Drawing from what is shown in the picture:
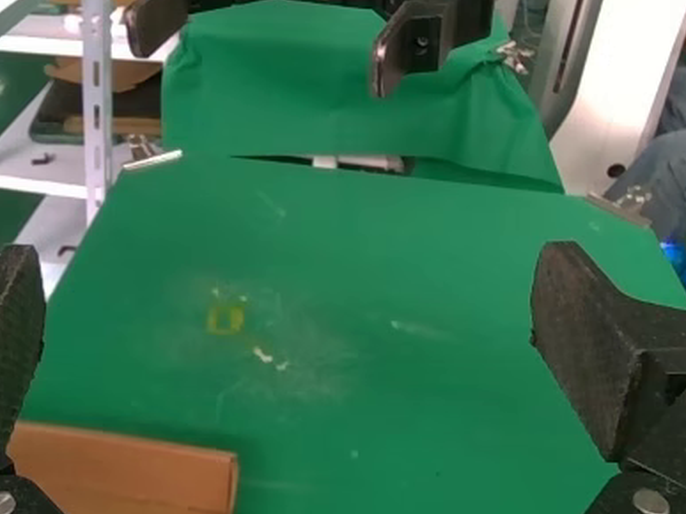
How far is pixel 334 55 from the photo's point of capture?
1337 millimetres

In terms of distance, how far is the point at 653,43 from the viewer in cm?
187.5

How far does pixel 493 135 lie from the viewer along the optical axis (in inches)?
54.73

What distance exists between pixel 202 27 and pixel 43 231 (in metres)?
0.87

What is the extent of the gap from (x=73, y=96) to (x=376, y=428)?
1650mm

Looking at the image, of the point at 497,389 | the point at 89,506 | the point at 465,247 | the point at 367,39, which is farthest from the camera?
the point at 367,39

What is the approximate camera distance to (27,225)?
76.48 inches

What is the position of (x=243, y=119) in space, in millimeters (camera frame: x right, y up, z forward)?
(-184, 252, 1392)

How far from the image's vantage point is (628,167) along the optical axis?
2.06 meters

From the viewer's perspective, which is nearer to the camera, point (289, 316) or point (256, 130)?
point (289, 316)

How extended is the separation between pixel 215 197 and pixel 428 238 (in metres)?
0.23

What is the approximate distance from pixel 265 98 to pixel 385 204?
58.1cm

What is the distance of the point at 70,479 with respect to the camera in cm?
51.6

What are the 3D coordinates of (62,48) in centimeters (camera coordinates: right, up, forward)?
(-56.0, 41.7, 146.5)

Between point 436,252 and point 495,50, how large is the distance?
651 mm

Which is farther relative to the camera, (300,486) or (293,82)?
(293,82)

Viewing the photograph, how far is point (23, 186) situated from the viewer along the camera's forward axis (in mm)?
1656

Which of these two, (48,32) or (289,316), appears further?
(48,32)

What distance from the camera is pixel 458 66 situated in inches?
53.78

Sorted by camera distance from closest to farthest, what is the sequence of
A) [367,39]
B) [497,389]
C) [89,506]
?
[89,506], [497,389], [367,39]

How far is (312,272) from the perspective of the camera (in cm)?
75.6

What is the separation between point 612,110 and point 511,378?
4.854ft

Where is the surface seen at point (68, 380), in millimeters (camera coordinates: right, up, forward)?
(-221, -99, 599)
